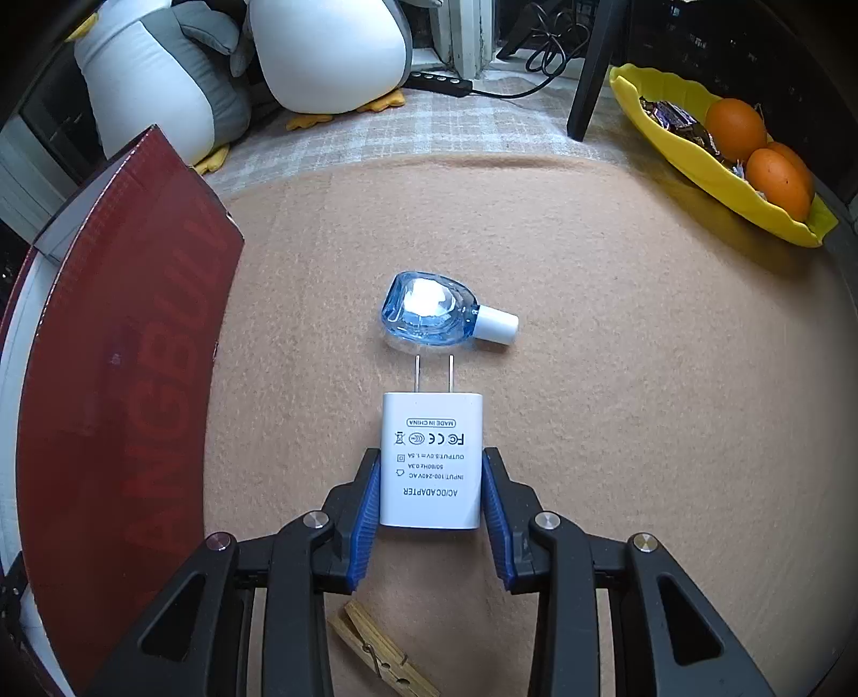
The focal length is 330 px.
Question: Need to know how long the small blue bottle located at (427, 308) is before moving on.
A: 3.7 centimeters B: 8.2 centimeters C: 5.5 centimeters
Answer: C

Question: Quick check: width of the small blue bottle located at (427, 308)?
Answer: 2.7 centimeters.

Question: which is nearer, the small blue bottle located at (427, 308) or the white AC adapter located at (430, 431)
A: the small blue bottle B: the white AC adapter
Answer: B

